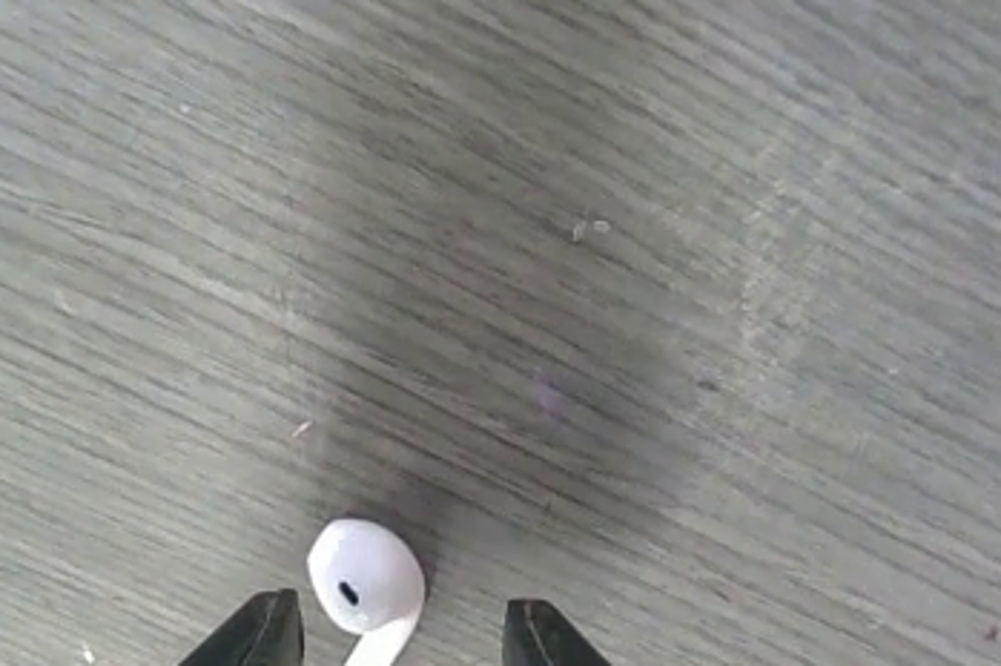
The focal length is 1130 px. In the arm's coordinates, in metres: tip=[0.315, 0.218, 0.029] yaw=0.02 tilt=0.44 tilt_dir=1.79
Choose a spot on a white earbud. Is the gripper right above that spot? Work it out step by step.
White earbud: at (362, 569)
Spot straight below the gripper: (407, 575)
Error right in the image: about -0.006 m
Error up in the image: about 0.001 m
Image right, in the arm's axes = (cos(yaw), sin(yaw)) = (cos(0.02), sin(0.02)) = (1.000, 0.020)
Image up, in the arm's axes = (-sin(yaw), cos(yaw)) = (-0.020, 1.000)
Move = error right * image right + error up * image up = -0.006 * (1.000, 0.020) + 0.001 * (-0.020, 1.000) = (-0.006, 0.001) m
Target = tip + move = (0.315, 0.218) + (-0.006, 0.001) = (0.309, 0.219) m
Distance to move = sqrt((-0.006)^2 + 0.001^2) = 0.006 m
Lined up (within 0.02 m)? 0.006 < 0.02, so yes
